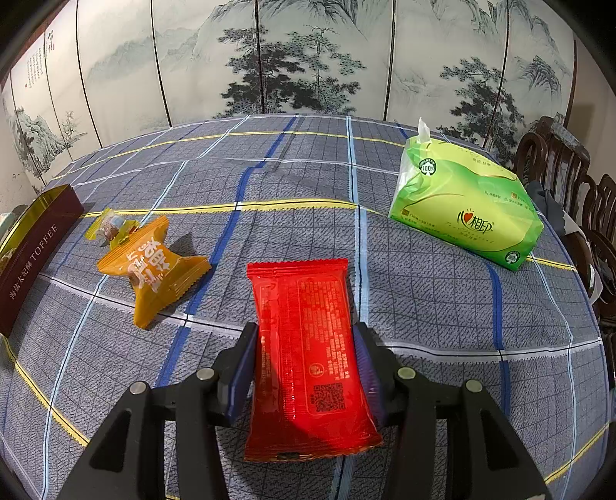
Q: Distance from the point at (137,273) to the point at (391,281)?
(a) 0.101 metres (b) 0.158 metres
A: b
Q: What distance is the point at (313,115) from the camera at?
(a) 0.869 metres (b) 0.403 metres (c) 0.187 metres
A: b
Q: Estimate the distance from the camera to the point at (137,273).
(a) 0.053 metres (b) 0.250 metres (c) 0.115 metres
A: c
